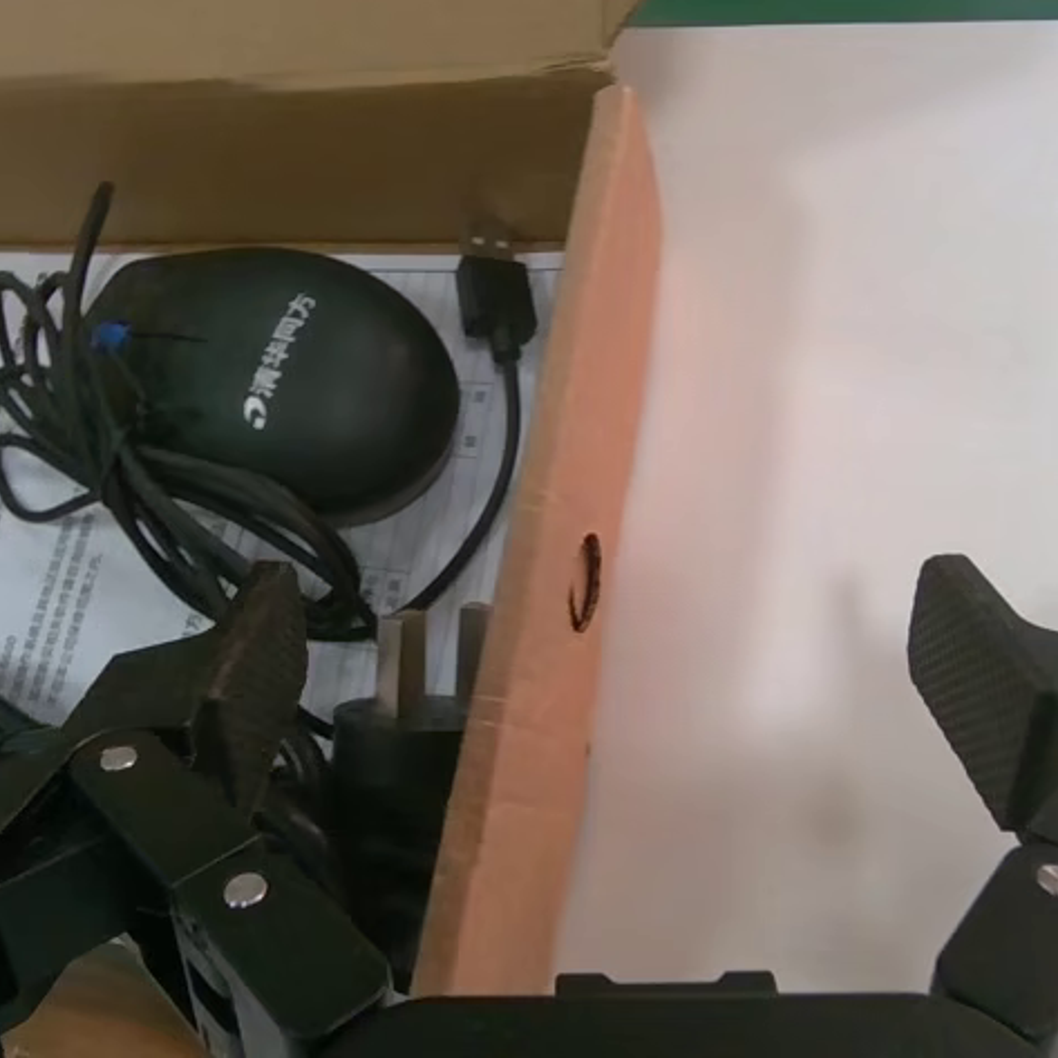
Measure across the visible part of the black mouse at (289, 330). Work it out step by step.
Actual size ≈ 4.9 cm
Endpoints: (233, 465), (321, 255)
Apparent size = √((321 − 233)² + (465 − 255)²) = 228 px
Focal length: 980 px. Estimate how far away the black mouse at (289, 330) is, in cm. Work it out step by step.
Depth = focal length × actual size / apparent size = 980 × 4.9 / 228 = 21.1 cm
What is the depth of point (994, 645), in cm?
12.3
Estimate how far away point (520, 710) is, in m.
0.16
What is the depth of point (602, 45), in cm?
17.6
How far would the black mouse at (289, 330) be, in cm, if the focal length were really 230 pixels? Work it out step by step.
Depth = focal length × actual size / apparent size = 230 × 4.9 / 228 = 4.9 cm
